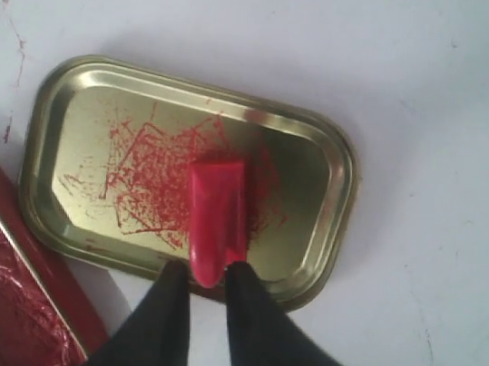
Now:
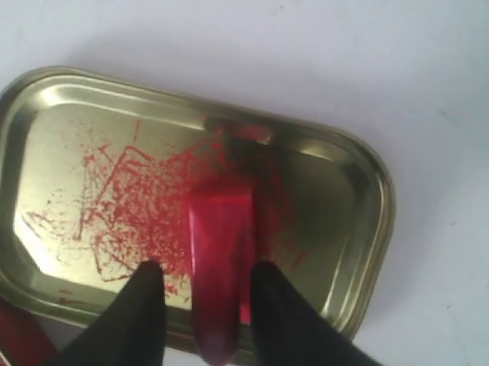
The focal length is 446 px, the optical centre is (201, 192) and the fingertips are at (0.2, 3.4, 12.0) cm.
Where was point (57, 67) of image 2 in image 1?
[92, 56]
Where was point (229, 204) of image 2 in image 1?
[225, 174]
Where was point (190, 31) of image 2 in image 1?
[199, 29]
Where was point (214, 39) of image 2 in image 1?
[219, 37]
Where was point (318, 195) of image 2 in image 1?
[299, 167]
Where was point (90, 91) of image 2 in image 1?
[117, 76]
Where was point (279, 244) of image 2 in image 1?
[267, 207]
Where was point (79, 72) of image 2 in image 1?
[109, 60]
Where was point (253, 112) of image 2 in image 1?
[248, 98]
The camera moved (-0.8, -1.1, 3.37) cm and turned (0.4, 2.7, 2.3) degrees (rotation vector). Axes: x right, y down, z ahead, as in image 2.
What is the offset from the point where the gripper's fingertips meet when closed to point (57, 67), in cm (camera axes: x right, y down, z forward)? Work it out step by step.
In image 1: (92, 56)
Lens distortion: small
With the camera's turn undone = (92, 56) rotated by (-0.4, -2.7, -2.3) degrees = (64, 63)
Shift in x = 64 − 57 = 7 px, too small to triangulate
Estimated depth ≈ 15.2 cm
Right of the camera = (x − centre x) × depth ÷ focal length = (57 − 201) × 15.2 ÷ 446 = -4.9 cm
Down from the camera = (y − centre y) × depth ÷ focal length = (67 − 192) × 15.2 ÷ 446 = -4.3 cm
Offset = (right, down, depth) − fingertips = (-4.9, -4.3, 15.2) − (0.2, 3.4, 12.0) = (-5.1, -7.7, 3.2) cm
If I closed now, would that point be between the fingertips? no
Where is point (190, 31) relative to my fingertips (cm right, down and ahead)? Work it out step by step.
In image 1: (199, 29)
Lens distortion: small
With the camera's turn undone = (199, 29) rotated by (-0.4, -2.7, -2.3) degrees = (172, 33)
Shift in x = 172 − 190 = -18 px
Pixels from centre = 172 − 201 = -29 px
Depth = (focal length × move right − pixels from centre × move ahead) ÷ shift = (446 × (-0.8) − (-29) × 3.37) ÷ (-18) = (-356.8 − (-97.73)) ÷ (-18) = -259.07 ÷ (-18) = 14.4 cm
Right of the camera = (x − centre x) × depth ÷ focal length = (190 − 201) × 14.4 ÷ 446 = -0.4 cm
Down from the camera = (y − centre y) × depth ÷ focal length = (31 − 192) × 14.4 ÷ 446 = -5.2 cm
Offset = (right, down, depth) − fingertips = (-0.4, -5.2, 14.4) − (0.2, 3.4, 12.0) = (-0.6, -8.6, 2.4) cm
If I closed now, would that point be between the fingertips? no
